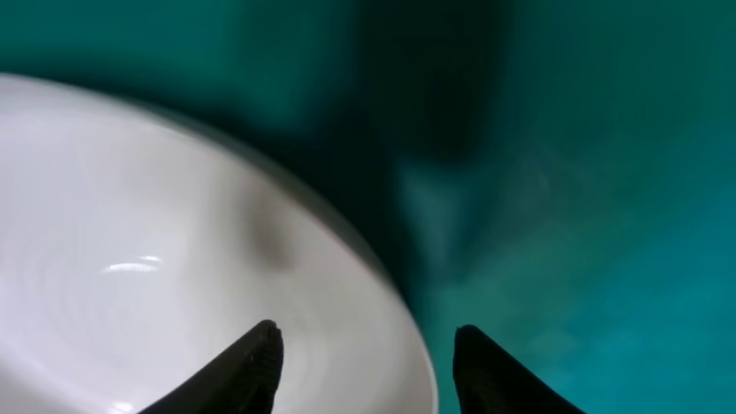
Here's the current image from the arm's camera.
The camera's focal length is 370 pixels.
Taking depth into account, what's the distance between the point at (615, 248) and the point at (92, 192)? It's about 14 cm.
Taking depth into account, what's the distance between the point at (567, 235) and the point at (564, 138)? It's about 3 cm.
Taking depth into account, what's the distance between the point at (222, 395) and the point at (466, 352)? It's about 5 cm.
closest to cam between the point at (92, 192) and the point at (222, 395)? Looks like the point at (222, 395).
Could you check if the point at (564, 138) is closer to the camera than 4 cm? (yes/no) No
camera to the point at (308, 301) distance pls It's about 11 cm away.
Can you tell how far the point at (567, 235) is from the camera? Its depth is about 9 cm.
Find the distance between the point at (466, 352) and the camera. Roughly 8 cm from the viewpoint.
